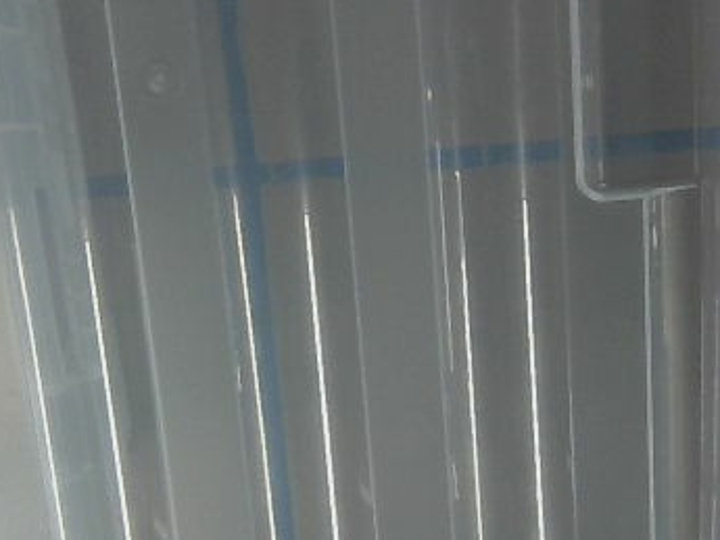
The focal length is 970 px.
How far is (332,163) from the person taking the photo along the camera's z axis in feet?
1.263

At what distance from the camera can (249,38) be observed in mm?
380

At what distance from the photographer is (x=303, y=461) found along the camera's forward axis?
394 mm

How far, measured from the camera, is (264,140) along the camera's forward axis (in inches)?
15.09

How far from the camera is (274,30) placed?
37.9 centimetres

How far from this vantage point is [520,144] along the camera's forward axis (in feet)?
1.246

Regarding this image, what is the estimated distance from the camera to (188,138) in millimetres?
383

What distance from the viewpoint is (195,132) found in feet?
1.255

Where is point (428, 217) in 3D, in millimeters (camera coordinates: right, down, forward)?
(27, -20, 385)

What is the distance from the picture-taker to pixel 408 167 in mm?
385
